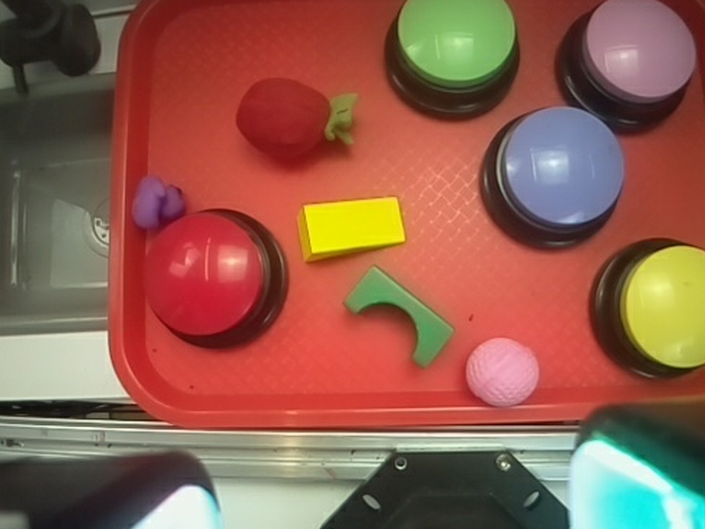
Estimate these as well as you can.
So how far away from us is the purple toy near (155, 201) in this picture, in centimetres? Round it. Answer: Around 28 centimetres.
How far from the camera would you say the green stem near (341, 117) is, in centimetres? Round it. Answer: Around 28 centimetres.
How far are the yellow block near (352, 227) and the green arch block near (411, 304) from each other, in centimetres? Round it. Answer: Around 6 centimetres.
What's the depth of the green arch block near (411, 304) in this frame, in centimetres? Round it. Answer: Around 28 centimetres.
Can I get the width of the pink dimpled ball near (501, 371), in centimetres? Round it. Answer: Around 4 centimetres.
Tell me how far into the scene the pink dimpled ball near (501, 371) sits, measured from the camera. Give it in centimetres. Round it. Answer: Around 28 centimetres.
